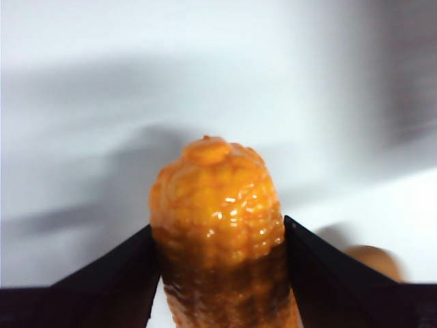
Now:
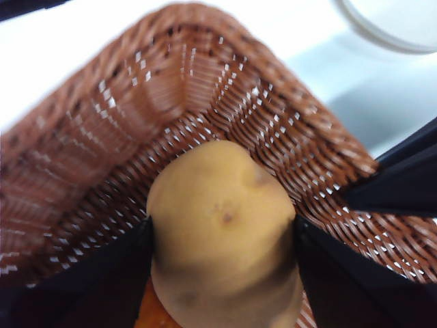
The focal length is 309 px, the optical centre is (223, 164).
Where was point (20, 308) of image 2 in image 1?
on the gripper
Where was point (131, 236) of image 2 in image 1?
on the gripper
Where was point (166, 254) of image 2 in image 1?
moved
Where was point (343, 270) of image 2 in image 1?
on the gripper
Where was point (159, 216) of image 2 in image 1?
moved
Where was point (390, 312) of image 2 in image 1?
on the gripper
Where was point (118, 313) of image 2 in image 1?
on the gripper
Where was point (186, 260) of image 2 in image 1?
moved
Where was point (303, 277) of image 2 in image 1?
on the gripper
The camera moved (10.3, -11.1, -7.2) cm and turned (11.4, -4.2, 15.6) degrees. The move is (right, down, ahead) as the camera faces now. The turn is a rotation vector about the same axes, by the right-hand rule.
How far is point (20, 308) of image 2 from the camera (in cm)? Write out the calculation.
In image 1: it moves with the camera, so can't triangulate
Depth by eye ≈ 5.5 cm
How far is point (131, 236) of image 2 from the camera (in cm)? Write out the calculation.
In image 1: it moves with the camera, so can't triangulate
Depth by eye ≈ 10.9 cm
